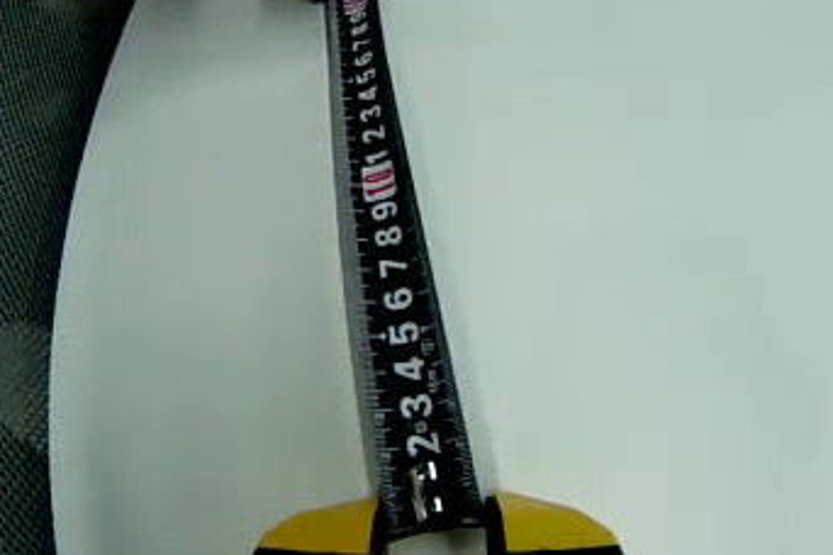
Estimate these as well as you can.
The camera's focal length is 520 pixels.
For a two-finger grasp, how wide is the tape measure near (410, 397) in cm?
2.5 centimeters
